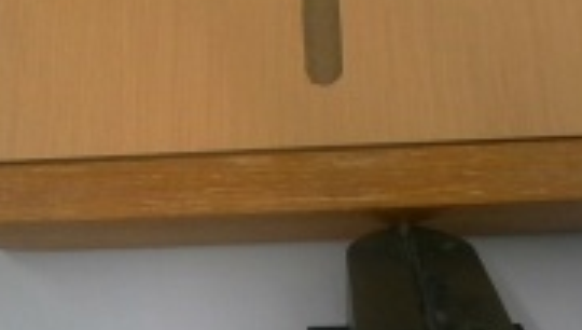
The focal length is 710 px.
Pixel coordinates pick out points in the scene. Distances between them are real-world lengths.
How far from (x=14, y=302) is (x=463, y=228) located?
0.090 meters

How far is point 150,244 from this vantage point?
139mm

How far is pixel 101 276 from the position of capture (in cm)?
14.3

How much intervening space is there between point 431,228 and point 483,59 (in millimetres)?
28

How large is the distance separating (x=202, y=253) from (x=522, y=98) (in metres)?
0.072

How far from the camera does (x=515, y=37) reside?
4.00 inches

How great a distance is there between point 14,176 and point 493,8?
0.072 meters

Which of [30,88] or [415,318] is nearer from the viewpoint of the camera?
[415,318]

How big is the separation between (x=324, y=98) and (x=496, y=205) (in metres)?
0.028

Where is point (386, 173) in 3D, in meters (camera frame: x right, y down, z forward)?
(0.013, 0.001, 0.096)

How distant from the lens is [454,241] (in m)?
0.099

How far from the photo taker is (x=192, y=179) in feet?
0.323

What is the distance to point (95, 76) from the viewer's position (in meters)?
0.104

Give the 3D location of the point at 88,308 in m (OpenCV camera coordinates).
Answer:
(-0.040, 0.029, 0.141)

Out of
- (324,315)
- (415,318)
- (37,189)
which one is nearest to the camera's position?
(415,318)

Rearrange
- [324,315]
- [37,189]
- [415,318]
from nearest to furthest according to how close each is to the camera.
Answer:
[415,318] → [37,189] → [324,315]

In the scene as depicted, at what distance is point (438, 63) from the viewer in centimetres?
10.1

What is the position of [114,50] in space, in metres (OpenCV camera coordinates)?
(-0.025, -0.016, 0.106)

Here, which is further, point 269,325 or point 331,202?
point 269,325

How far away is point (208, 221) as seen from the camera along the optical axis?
102 mm

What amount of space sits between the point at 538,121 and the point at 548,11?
18 millimetres

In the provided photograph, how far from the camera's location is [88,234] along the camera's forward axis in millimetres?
110

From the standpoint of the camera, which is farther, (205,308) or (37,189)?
(205,308)
